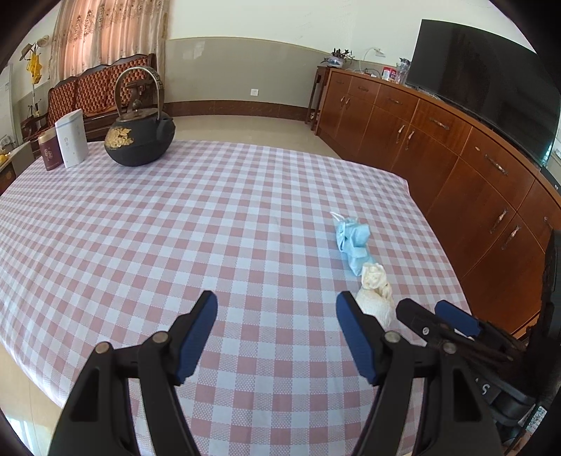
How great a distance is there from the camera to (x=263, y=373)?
0.466 feet

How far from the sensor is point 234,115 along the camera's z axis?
217.6cm

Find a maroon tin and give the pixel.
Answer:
(48, 152)

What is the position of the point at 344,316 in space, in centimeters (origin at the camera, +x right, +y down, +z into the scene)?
(3.6, 3.9, 9.9)

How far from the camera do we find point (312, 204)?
1.000ft

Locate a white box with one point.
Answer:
[71,139]

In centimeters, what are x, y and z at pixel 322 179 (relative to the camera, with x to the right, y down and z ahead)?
(8.5, -10.5, 36.3)

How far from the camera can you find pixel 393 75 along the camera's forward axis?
1149 mm

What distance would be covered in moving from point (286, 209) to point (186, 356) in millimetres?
240

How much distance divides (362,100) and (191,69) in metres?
1.791

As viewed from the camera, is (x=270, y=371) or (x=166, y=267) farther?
(x=166, y=267)

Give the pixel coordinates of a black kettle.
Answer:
[140, 140]

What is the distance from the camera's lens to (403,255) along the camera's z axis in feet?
0.844

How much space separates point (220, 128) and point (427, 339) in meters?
2.120

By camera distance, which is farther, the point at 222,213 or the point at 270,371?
the point at 222,213

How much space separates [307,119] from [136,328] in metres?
2.636

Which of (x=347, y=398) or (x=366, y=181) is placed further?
(x=366, y=181)

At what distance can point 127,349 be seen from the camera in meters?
0.066

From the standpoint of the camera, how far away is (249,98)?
2.065 m

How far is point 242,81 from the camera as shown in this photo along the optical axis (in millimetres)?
1890
